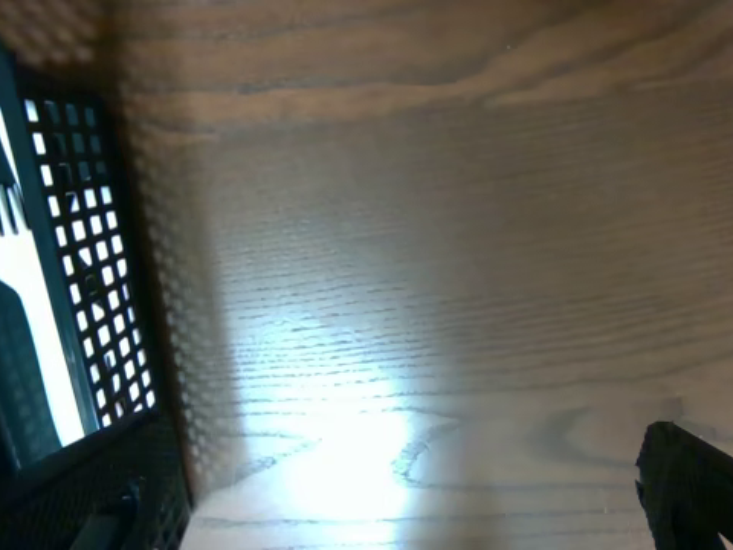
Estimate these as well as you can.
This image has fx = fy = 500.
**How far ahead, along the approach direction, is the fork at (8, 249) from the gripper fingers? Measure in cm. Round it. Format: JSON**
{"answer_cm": 16}

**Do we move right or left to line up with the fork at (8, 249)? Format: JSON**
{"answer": "left"}

